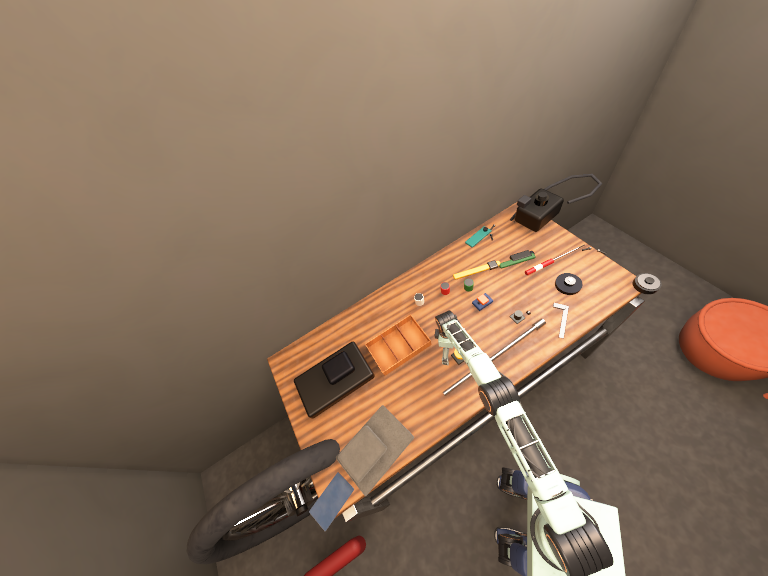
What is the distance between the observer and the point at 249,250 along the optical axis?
3.797ft

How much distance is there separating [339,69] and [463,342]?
93.3cm

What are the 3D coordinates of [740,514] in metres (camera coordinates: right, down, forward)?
(1.796, 1.141, 1.534)

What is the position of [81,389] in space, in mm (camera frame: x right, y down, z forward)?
(-1180, 396, 1188)

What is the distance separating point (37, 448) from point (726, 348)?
3.37m

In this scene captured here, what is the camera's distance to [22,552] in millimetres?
1137

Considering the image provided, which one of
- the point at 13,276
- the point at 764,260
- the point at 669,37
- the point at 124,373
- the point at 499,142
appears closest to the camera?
the point at 13,276

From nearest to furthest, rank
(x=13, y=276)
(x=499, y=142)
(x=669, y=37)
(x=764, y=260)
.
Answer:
(x=13, y=276)
(x=499, y=142)
(x=669, y=37)
(x=764, y=260)

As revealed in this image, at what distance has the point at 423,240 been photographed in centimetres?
168.1

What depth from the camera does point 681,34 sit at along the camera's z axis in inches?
63.87

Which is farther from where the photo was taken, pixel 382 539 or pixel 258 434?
pixel 258 434

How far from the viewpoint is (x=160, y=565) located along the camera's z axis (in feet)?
5.12

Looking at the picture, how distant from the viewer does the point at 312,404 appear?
56.16 inches

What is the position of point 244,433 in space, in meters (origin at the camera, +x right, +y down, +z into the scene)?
(-0.969, 1.010, 2.115)

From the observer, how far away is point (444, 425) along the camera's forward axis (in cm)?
131.6

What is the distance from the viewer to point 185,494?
195.3 cm

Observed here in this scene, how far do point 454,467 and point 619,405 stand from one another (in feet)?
3.58

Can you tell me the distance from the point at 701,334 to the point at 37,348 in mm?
3042

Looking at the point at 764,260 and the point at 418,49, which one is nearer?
the point at 418,49

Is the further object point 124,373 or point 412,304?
point 412,304

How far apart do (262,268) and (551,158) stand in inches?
67.55

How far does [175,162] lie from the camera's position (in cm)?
84.8

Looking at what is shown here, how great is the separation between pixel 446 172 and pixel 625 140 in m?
1.61
